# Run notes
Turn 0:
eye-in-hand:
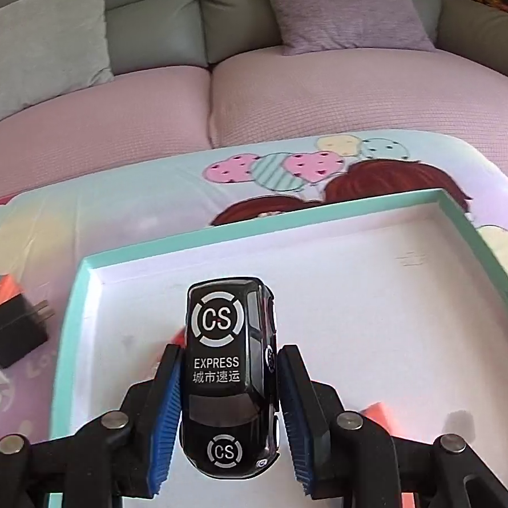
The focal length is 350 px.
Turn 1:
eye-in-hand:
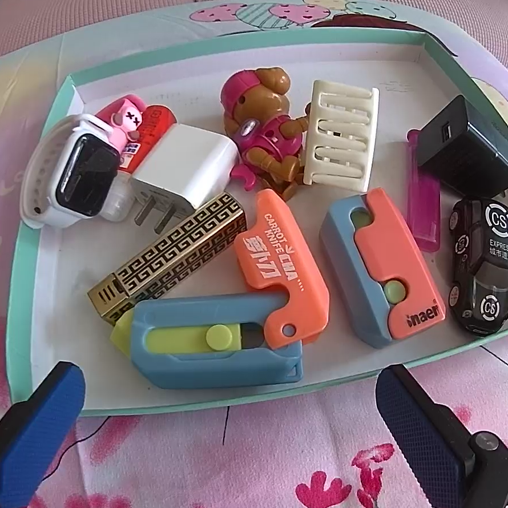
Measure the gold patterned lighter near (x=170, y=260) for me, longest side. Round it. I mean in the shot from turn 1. 8 centimetres or so.
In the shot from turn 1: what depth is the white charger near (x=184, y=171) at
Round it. 16 centimetres.
